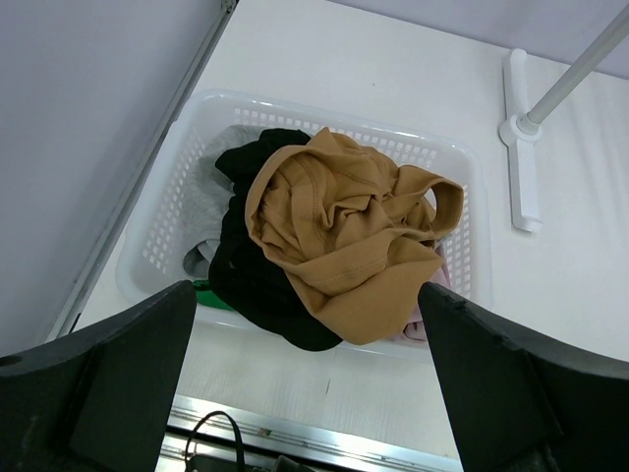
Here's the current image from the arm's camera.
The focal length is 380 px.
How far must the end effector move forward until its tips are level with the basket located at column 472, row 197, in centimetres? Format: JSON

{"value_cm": 22.9}

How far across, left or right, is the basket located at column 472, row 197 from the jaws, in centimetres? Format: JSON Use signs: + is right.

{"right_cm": 17.3}

